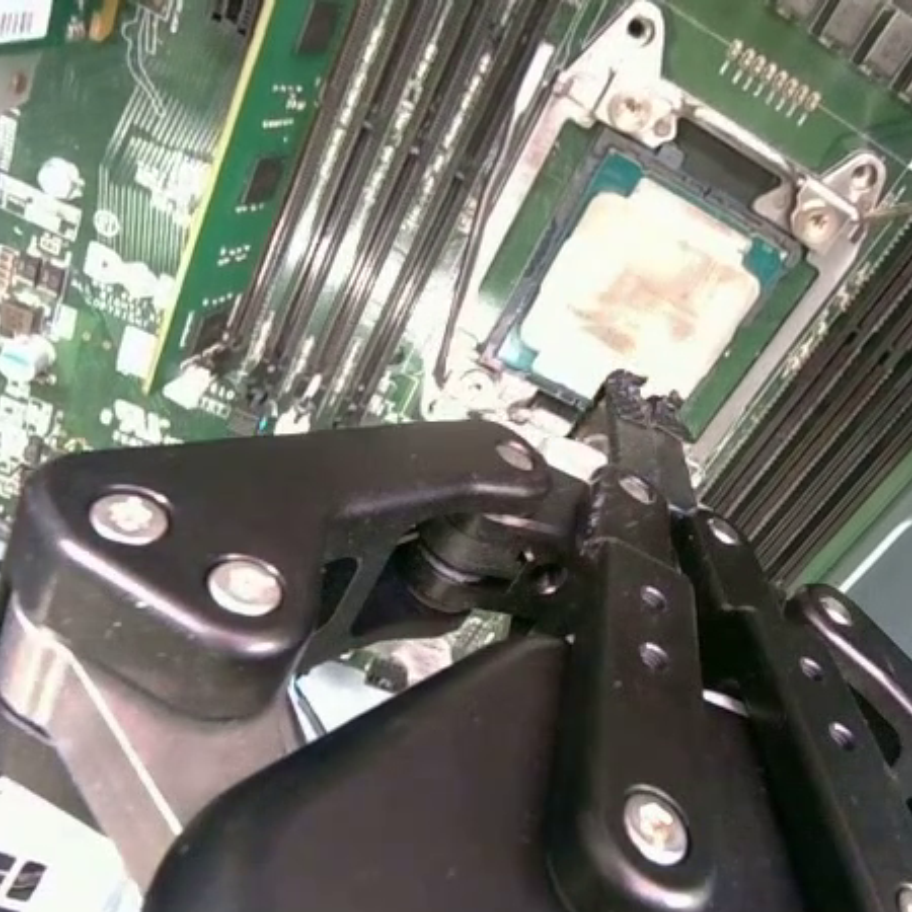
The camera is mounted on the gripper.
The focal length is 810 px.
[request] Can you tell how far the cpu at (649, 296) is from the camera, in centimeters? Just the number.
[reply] 17.6
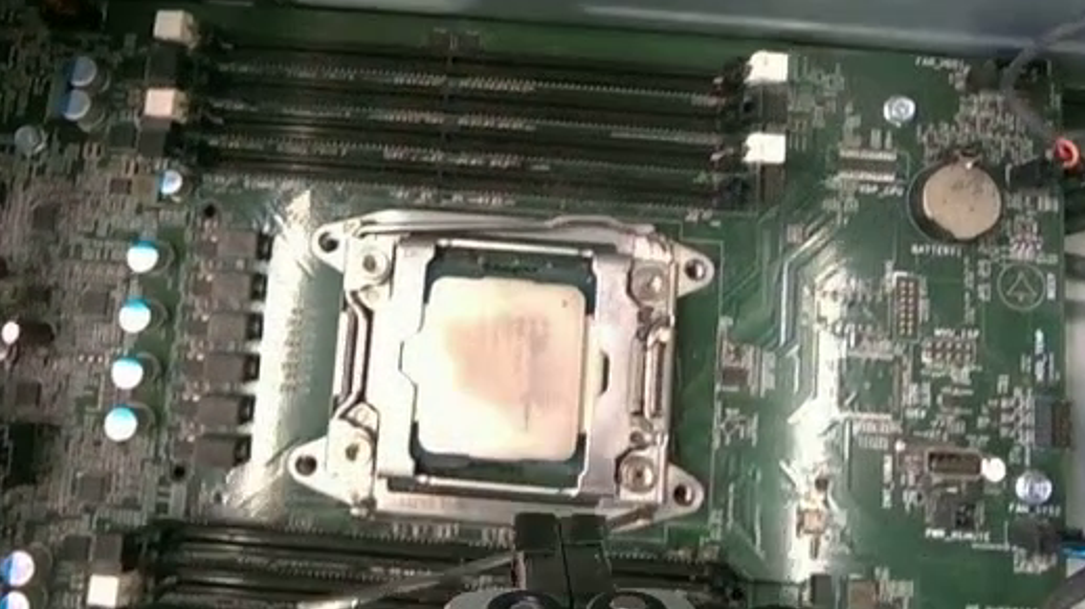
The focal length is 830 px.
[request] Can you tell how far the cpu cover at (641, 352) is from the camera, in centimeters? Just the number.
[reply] 20.4
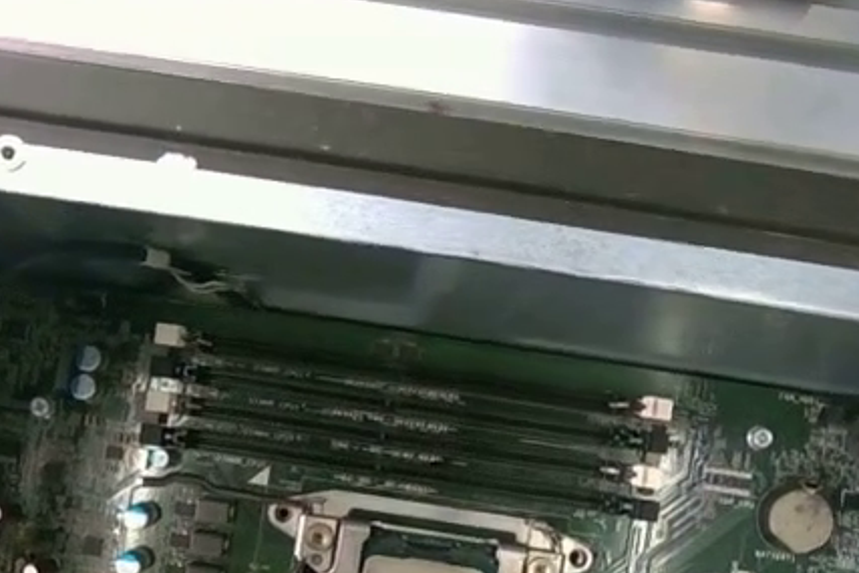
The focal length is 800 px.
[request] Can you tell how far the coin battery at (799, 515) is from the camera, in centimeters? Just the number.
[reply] 24.6
